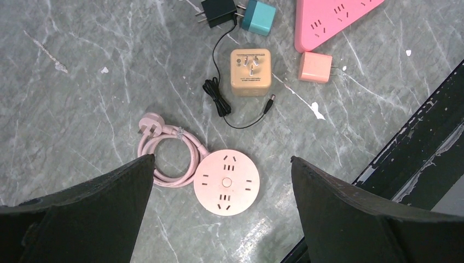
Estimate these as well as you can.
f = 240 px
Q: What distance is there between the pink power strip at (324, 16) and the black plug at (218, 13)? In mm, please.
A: around 162 millimeters
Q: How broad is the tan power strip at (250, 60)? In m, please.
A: around 0.056 meters
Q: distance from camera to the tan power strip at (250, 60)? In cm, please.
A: around 33.1 centimeters
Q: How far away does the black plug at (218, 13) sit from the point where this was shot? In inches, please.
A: around 14.4 inches
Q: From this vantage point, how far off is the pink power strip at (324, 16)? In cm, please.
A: around 35.2 centimeters
